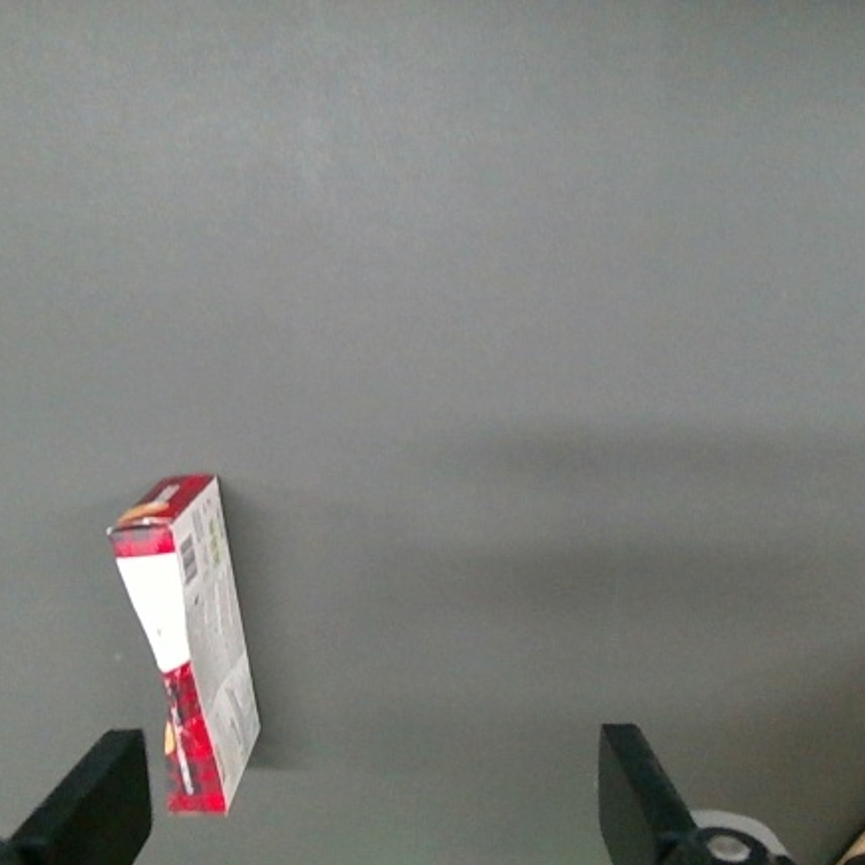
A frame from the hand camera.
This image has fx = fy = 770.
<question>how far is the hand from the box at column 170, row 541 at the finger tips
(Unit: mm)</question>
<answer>Around 333mm.</answer>
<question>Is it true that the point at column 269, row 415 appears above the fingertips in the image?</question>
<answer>Yes.</answer>
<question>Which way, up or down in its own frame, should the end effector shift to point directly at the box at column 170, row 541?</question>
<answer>Down.</answer>
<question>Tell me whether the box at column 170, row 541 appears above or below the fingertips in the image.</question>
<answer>Above.</answer>
